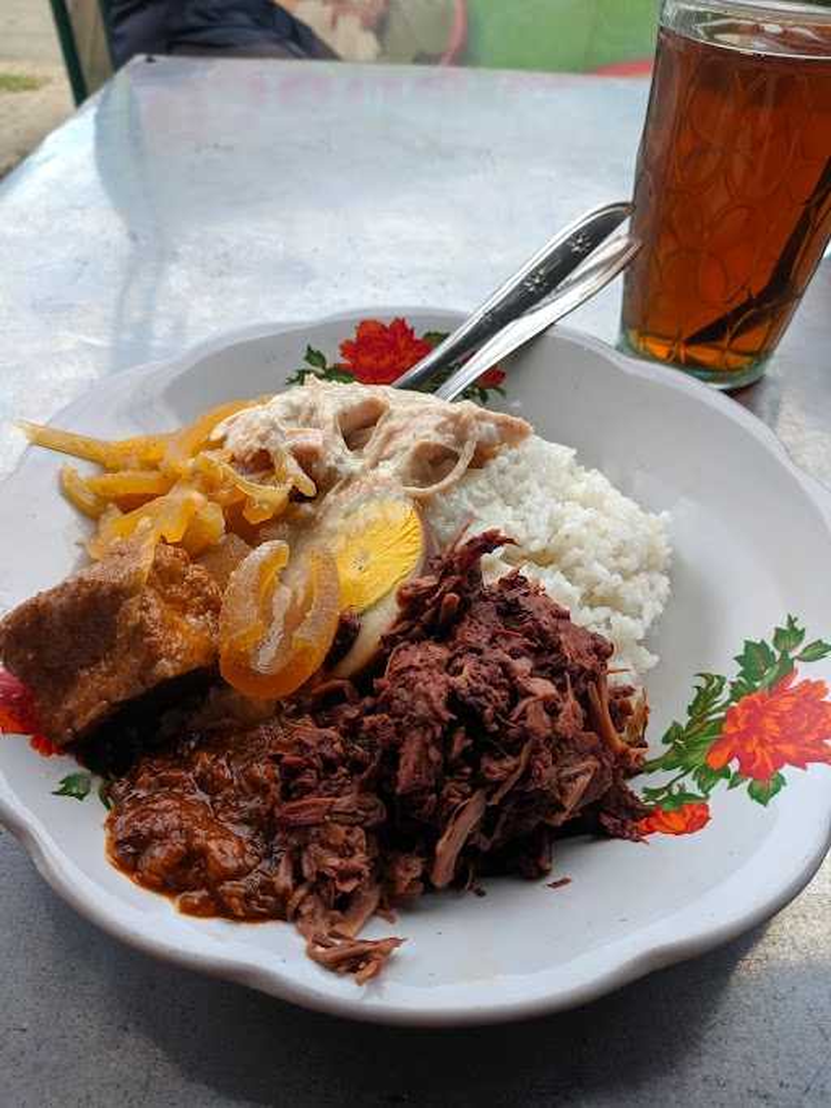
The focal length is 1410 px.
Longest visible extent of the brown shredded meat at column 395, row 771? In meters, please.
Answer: 0.122 meters.
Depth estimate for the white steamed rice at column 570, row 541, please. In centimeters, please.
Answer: 40.2 centimeters.
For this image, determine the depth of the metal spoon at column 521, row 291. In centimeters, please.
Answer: 45.6 centimeters.
